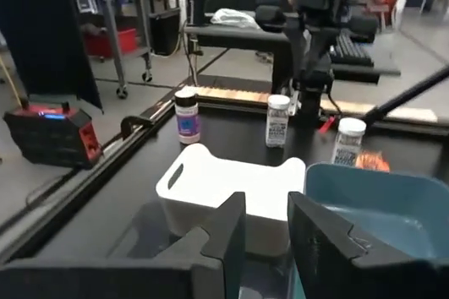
Prompt: In this picture, the white-capped jar at (352, 127) is left of the gripper or right?
Response: right

Prompt: Distance from the jaw tips to the white-capped jar at (352, 127) along the approach axis, in inches?
Response: 14.6in

